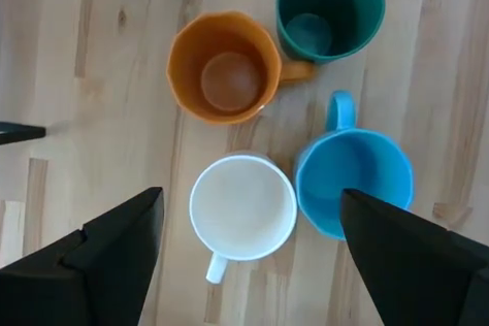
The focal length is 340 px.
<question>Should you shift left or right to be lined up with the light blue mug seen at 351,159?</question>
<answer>Right, that's it.</answer>
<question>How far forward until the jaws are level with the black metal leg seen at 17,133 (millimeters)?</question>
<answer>210 mm forward.</answer>
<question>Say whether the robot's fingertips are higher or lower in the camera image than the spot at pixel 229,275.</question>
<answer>The robot's fingertips are higher in the camera image.</answer>
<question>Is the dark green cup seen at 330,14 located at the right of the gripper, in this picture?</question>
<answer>Yes</answer>
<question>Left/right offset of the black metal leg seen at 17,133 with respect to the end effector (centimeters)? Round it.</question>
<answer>It's 21 cm left.</answer>
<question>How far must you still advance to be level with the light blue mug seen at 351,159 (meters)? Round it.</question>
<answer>I'd say 0.22 m.</answer>
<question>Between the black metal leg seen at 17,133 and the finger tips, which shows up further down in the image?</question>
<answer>The finger tips are further down in the image.</answer>
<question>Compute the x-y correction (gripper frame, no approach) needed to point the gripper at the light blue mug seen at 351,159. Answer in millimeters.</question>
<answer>Move the gripper 121 mm right and 77 mm down.</answer>
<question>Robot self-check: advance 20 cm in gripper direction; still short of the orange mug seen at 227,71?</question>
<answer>Yes</answer>
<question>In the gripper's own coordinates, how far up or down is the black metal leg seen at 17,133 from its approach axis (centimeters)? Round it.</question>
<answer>You'd move 5 cm down.</answer>
